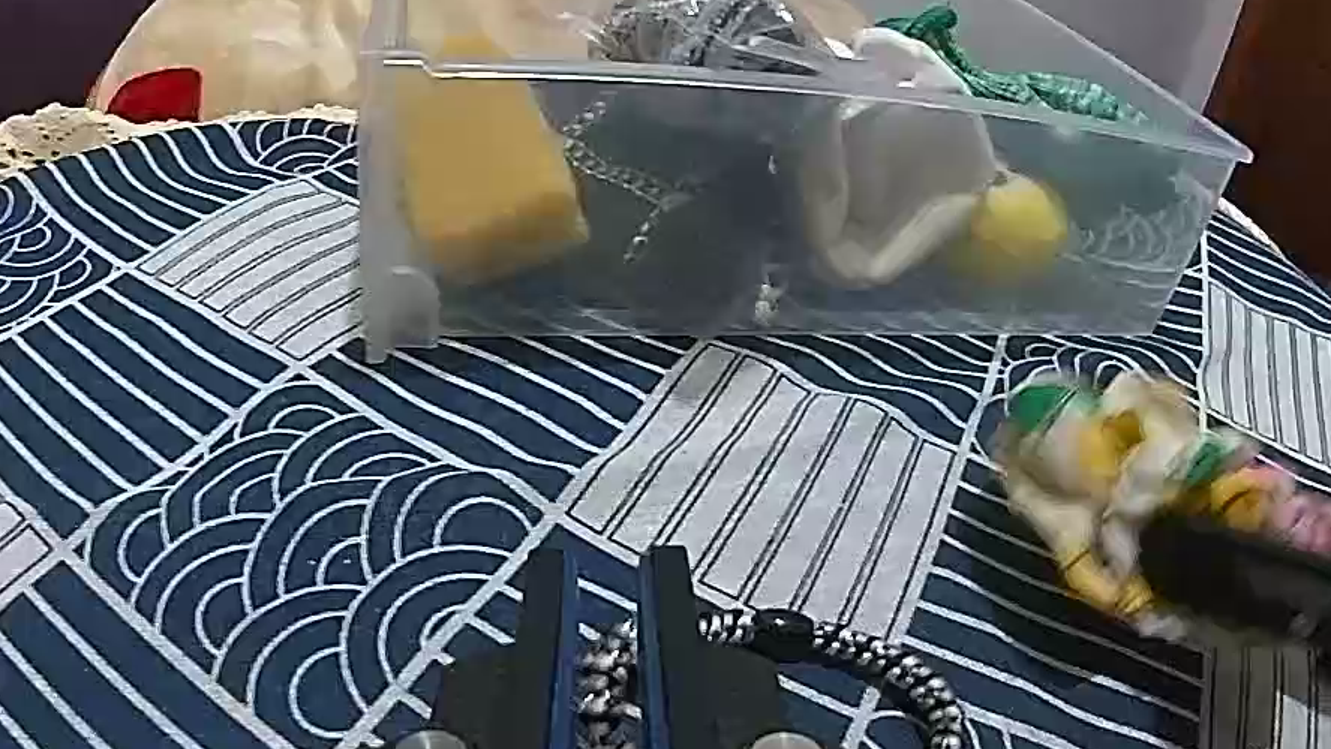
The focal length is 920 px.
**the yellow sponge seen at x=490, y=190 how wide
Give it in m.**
0.036 m

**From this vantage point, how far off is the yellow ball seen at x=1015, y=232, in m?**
0.233 m

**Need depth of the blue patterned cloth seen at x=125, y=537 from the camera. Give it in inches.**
6.5 in

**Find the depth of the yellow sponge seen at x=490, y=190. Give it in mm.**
199 mm

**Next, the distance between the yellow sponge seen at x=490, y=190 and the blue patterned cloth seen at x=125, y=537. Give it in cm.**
10.7 cm

